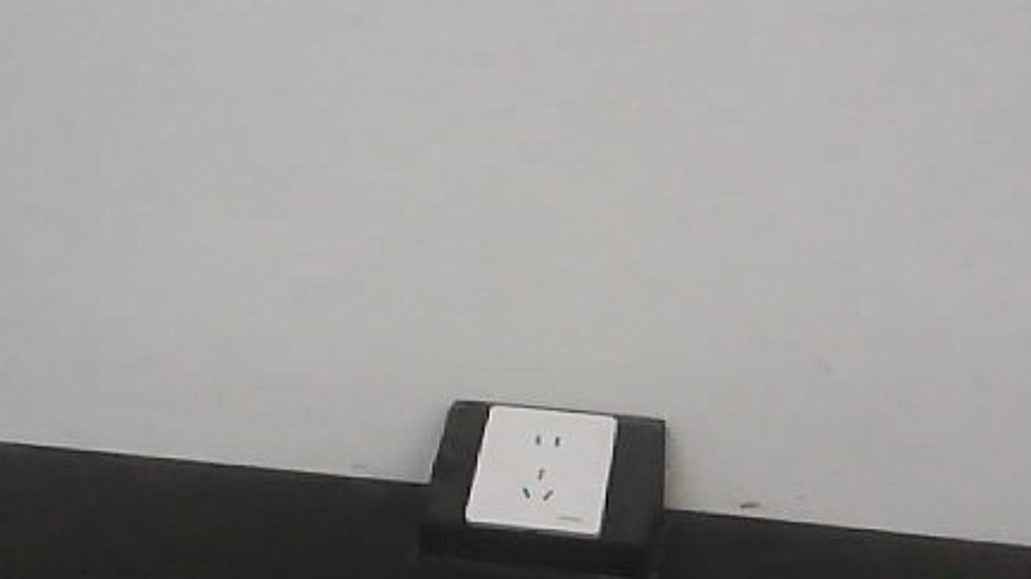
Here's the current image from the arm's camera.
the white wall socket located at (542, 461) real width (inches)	3
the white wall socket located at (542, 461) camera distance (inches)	30
